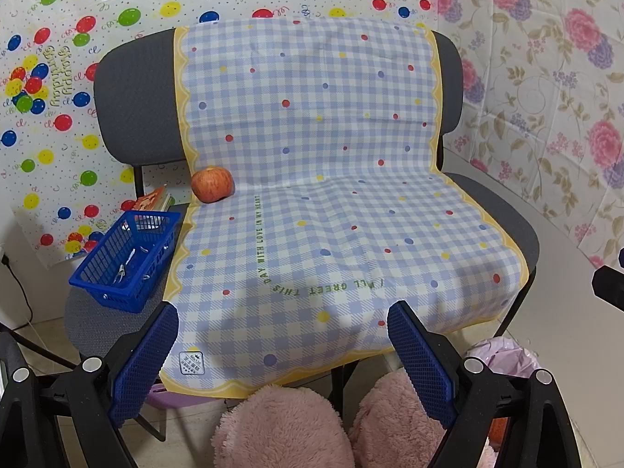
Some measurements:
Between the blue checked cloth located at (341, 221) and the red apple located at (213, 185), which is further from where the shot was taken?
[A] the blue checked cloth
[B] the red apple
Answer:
B
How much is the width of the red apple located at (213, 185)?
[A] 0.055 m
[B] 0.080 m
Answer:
B
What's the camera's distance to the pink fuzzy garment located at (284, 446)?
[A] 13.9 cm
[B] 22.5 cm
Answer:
B
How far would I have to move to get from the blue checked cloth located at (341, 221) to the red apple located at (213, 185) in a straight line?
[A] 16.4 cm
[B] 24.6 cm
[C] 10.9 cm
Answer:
B
